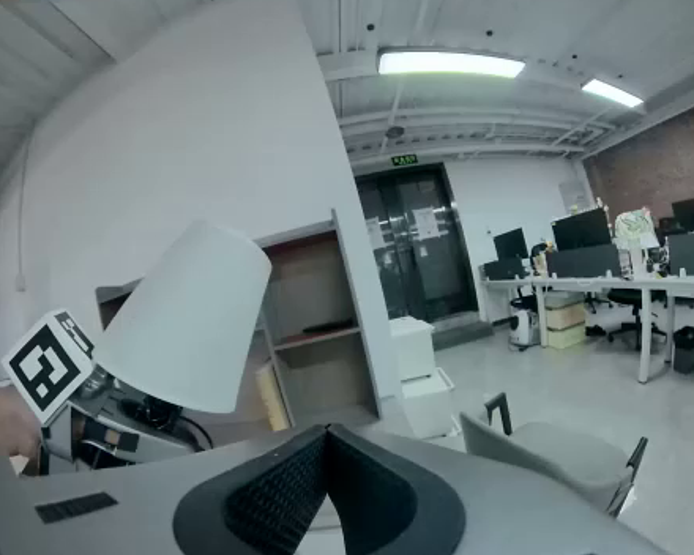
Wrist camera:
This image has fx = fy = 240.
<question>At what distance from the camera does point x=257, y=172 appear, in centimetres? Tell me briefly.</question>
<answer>Relative to the camera, point x=257, y=172 sits at a depth of 78 cm.</answer>
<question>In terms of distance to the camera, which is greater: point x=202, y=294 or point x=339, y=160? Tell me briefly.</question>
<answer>When point x=202, y=294 and point x=339, y=160 are compared by camera distance, the farther is point x=339, y=160.</answer>
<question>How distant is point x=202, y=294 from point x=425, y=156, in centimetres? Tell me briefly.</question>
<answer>distance from point x=425, y=156 to point x=202, y=294 is roughly 380 cm</answer>
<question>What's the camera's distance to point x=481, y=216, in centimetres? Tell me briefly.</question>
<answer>In this image, the depth of point x=481, y=216 is roughly 353 cm.</answer>
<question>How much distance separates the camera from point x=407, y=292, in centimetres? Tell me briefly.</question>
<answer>The estimated depth of point x=407, y=292 from the camera is 355 cm.</answer>
